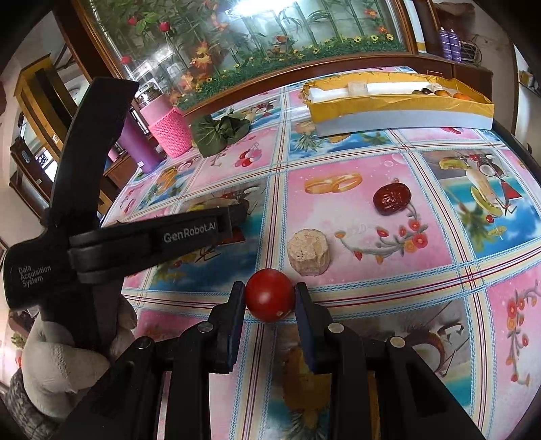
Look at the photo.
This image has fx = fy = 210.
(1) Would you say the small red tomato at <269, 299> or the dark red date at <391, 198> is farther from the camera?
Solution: the dark red date
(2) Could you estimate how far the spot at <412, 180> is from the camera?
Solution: 14.5 cm
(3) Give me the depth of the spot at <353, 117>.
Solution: 19.7 cm
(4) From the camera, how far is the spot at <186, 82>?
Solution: 96.9 cm
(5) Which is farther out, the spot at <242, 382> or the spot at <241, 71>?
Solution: the spot at <241, 71>
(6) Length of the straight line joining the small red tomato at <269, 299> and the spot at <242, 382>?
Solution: 6.0 cm
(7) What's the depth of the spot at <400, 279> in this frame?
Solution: 10.7 cm
